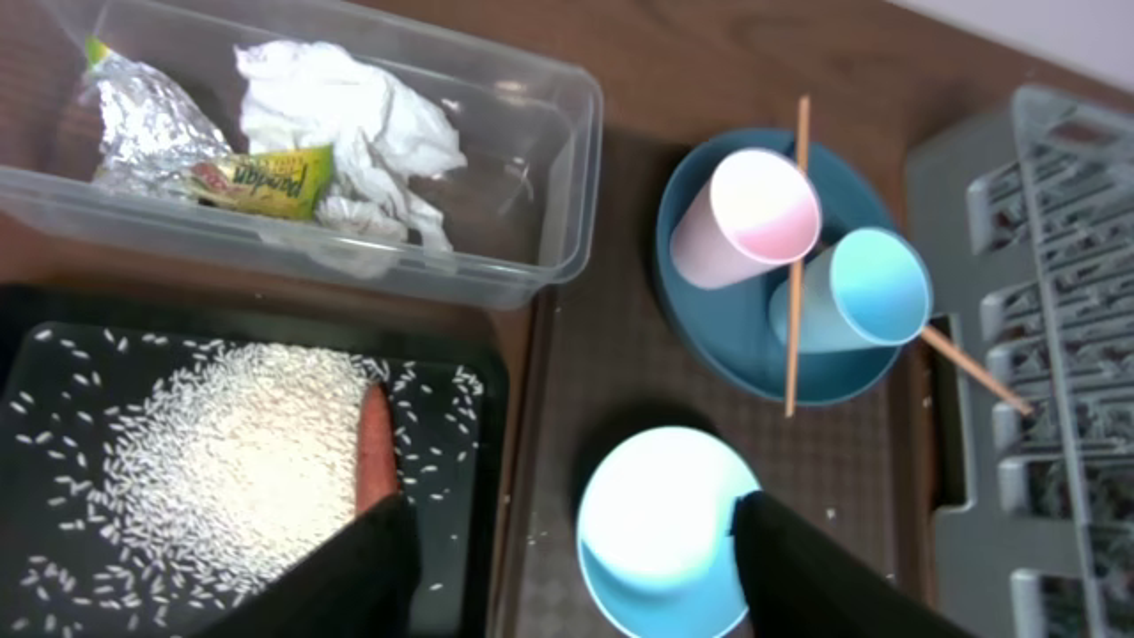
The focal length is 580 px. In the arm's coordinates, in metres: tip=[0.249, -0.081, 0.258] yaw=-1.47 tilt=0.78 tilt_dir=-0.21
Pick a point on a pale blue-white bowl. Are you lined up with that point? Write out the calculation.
Pale blue-white bowl: at (670, 479)
Going straight down, the gripper lands at: (438, 493)
Error right in the image ≈ 0.146 m
Error up in the image ≈ 0.010 m
Image right, in the arm's axes = (cos(yaw), sin(yaw)) = (cos(-1.47), sin(-1.47)) = (0.101, -0.995)
Image up, in the arm's axes = (-sin(yaw), cos(yaw)) = (0.995, 0.101)
Move = error right × image right + error up × image up = 0.146 × (0.101, -0.995) + 0.010 × (0.995, 0.101) = (0.025, -0.144) m
Goal = tip + move = (0.249, -0.081) + (0.025, -0.144) = (0.274, -0.225) m
Distance to move = √(0.025² + (-0.144)²) = 0.146 m
Lined up (within 0.02 m)? 0.146 ≥ 0.02, so no
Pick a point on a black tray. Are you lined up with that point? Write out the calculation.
Black tray: at (38, 362)
Going straight down, the gripper lands at: (438, 493)
Error right in the image ≈ -0.214 m
Error up in the image ≈ 0.065 m
Image right, in the arm's axes = (cos(yaw), sin(yaw)) = (cos(-1.47), sin(-1.47)) = (0.101, -0.995)
Image up, in the arm's axes = (-sin(yaw), cos(yaw)) = (0.995, 0.101)
Move = error right × image right + error up × image up = -0.214 × (0.101, -0.995) + 0.065 × (0.995, 0.101) = (0.043, 0.219) m
Goal = tip + move = (0.249, -0.081) + (0.043, 0.219) = (0.292, 0.138) m
Distance to move = √(0.043² + 0.219²) = 0.223 m
Lined up (within 0.02 m)? 0.223 ≥ 0.02, so no
